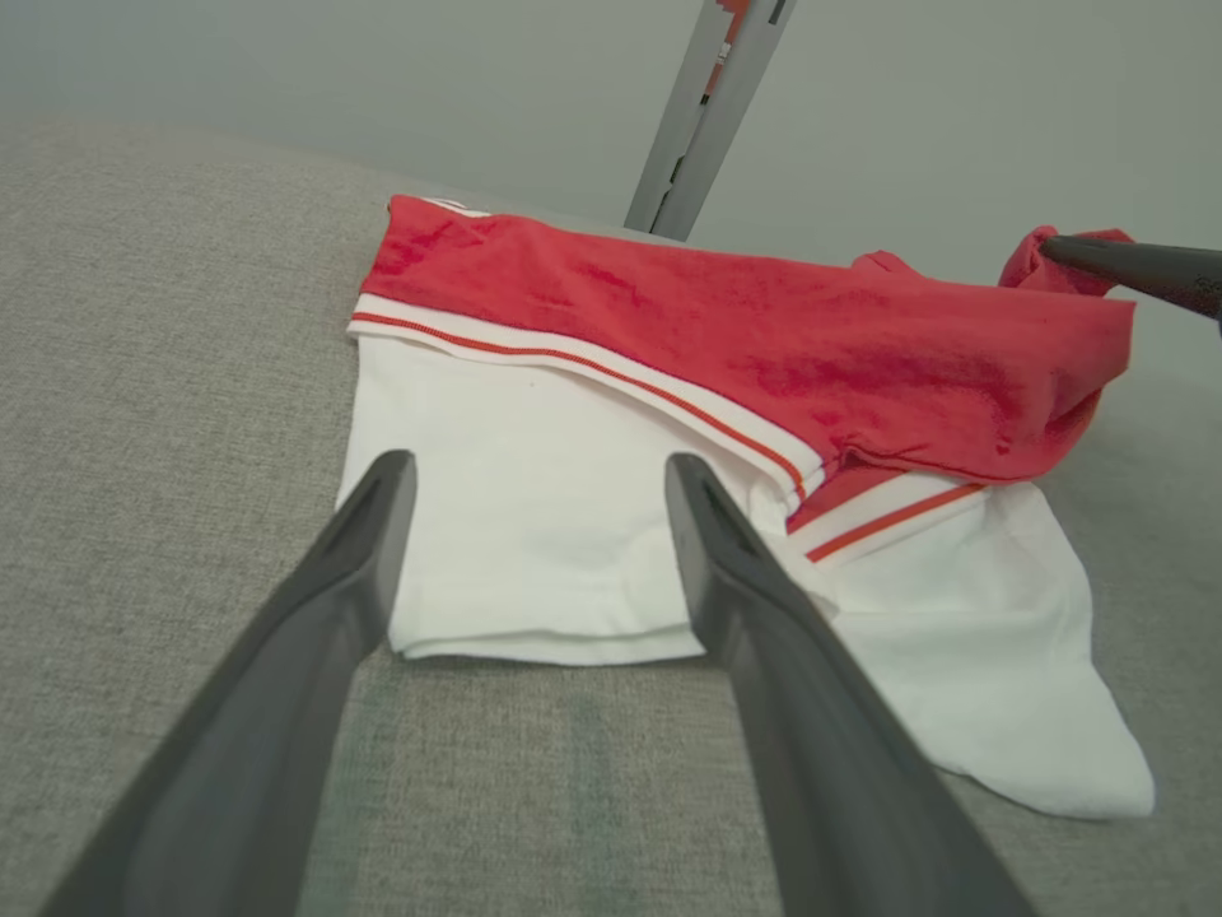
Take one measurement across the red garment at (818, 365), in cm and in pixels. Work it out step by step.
Physical span ≈ 23.2 cm
Edge pixels: (423, 307), (1094, 406)
Apparent span = √((1094 - 423)² + (406 - 307)²) = 678 px
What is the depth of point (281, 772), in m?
0.061
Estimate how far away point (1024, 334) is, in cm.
19.2
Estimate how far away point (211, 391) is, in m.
0.186
